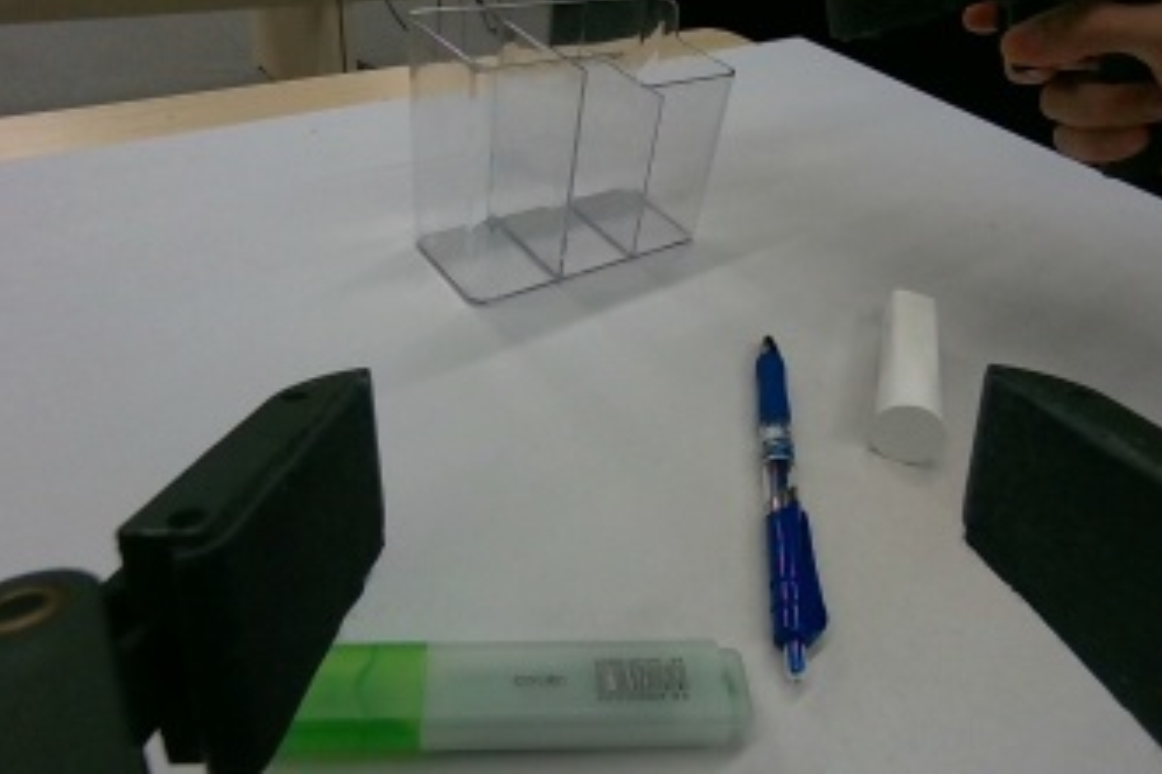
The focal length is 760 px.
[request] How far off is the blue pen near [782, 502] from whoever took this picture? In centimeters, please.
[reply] About 25 centimeters
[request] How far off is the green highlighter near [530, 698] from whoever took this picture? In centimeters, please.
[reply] About 18 centimeters
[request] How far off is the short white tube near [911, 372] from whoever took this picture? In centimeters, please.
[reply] About 28 centimeters
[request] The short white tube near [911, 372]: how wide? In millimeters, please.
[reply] About 22 millimeters
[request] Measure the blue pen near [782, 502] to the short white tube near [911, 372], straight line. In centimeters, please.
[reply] About 8 centimeters
